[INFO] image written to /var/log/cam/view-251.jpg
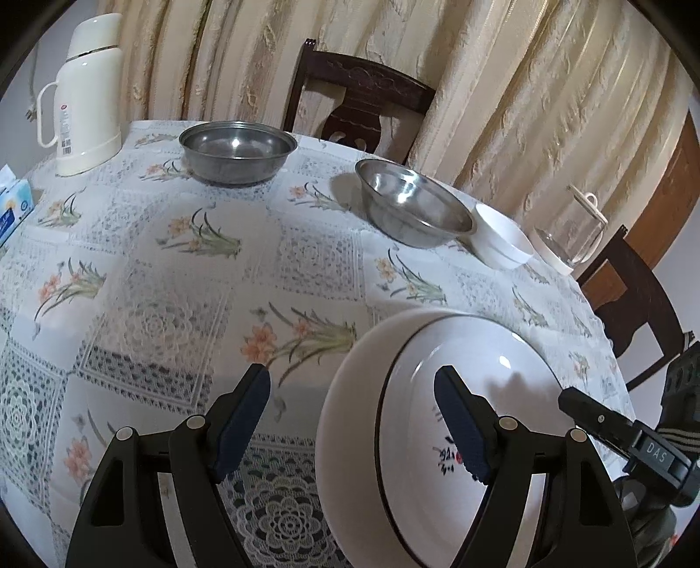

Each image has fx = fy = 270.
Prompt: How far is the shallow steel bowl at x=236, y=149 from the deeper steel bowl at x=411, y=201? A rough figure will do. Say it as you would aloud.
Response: twenty-five centimetres

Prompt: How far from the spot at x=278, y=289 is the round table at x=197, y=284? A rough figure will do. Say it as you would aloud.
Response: six centimetres

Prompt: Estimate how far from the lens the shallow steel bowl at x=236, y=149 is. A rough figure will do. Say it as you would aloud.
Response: twenty-nine centimetres

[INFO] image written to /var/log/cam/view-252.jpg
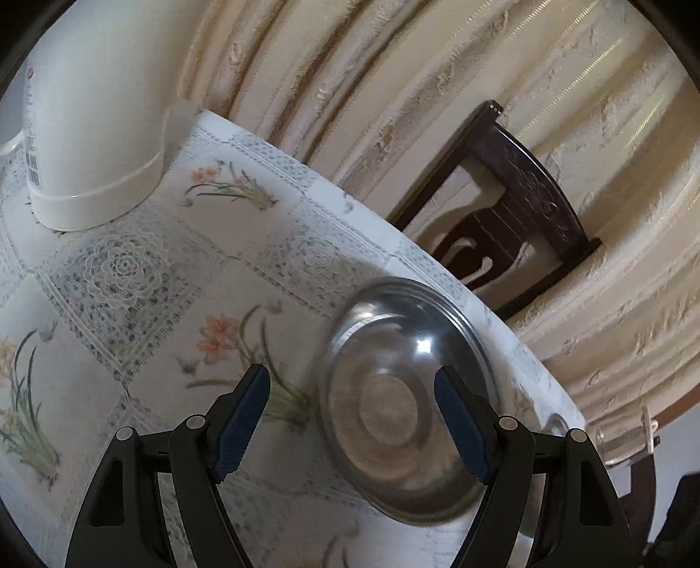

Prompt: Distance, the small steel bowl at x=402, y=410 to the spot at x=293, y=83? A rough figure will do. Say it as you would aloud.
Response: fifty-three centimetres

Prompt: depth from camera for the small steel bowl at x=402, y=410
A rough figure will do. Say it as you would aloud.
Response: seventeen centimetres

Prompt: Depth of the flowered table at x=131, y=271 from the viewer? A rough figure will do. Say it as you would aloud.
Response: eleven centimetres

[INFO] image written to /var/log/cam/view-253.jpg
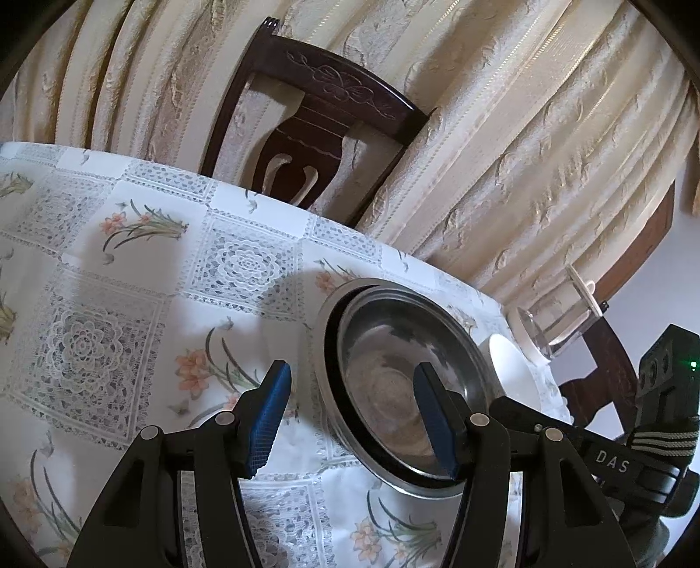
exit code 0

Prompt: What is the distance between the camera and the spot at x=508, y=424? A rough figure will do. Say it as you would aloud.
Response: thirteen centimetres

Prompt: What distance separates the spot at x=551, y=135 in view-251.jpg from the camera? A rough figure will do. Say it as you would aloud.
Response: fifty-six centimetres

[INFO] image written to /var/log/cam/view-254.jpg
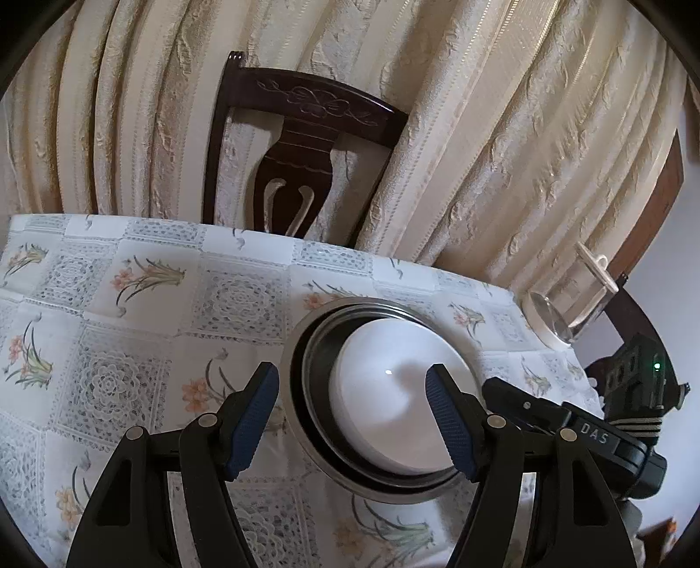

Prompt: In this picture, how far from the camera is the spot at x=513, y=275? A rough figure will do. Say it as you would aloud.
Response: seventy-nine centimetres

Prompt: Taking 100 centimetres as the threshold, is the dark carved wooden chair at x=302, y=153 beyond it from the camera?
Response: no

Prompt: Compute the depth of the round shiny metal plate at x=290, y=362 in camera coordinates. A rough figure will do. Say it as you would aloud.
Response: sixteen centimetres

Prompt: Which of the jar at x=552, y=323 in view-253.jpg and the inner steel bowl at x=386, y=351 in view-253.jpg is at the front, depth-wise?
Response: the inner steel bowl

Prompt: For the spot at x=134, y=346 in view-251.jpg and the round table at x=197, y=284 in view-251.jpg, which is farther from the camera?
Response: the round table at x=197, y=284 in view-251.jpg

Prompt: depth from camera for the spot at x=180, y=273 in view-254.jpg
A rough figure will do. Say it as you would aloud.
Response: twenty-two centimetres

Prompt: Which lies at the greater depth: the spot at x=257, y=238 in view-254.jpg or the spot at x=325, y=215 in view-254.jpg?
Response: the spot at x=325, y=215 in view-254.jpg

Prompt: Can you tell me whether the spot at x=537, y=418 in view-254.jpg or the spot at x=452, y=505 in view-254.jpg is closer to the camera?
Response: the spot at x=537, y=418 in view-254.jpg

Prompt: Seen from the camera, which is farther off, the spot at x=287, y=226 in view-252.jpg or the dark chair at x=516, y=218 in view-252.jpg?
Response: the dark chair at x=516, y=218 in view-252.jpg

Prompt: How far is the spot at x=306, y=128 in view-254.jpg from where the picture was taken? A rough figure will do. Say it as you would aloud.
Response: forty-four centimetres

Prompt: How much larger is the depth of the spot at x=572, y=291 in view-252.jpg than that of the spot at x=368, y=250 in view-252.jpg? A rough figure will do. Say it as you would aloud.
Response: eighteen centimetres

